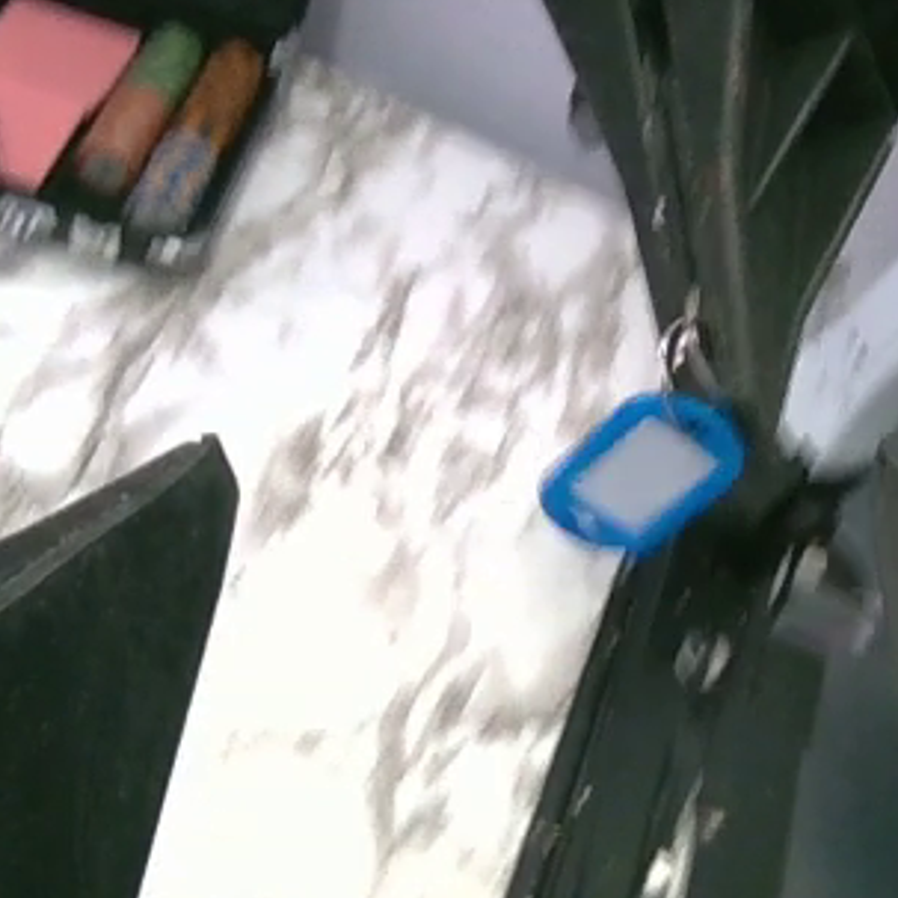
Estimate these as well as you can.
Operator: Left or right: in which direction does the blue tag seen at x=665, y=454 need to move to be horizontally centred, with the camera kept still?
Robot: left
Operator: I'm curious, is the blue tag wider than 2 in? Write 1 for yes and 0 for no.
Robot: 0
